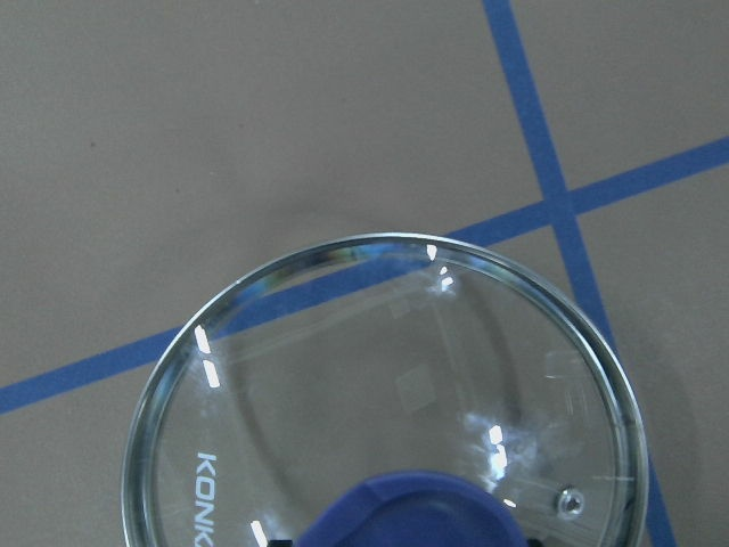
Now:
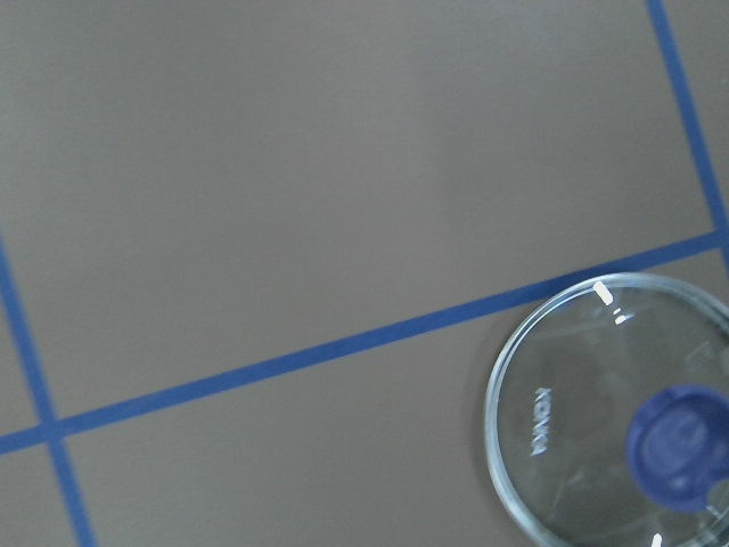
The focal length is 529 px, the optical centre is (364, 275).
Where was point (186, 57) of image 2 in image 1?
out of view
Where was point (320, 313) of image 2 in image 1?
[19, 334]
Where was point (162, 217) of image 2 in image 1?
out of view
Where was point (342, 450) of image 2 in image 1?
[74, 510]
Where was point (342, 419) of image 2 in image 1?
[68, 471]
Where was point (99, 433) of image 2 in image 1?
out of view
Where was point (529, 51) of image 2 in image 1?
out of view
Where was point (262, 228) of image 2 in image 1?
out of view
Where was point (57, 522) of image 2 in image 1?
out of view
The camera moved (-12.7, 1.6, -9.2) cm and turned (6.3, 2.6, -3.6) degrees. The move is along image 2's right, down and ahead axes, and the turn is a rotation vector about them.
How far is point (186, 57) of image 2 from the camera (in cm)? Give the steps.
Match in image 1: out of view, so can't triangulate
Depth by eye: about 29.1 cm
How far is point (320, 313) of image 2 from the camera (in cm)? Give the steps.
Match in image 1: (19, 334)
Lens distortion: small
Without the rotation = (19, 334) rotated by (-6.3, -2.6, 3.6) degrees = (-28, 373)
Disparity in x = -28 - 320 = -348 px
Pixels from centre = -28 - 364 = -392 px
Depth = (focal length * move right - pixels from centre * move ahead) / disparity = (529 * (-12.7) - (-392) * (-9.2)) / (-348) = (-6718.3 - 3606.4) / (-348) = -10324.7 / (-348) = 29.7 cm
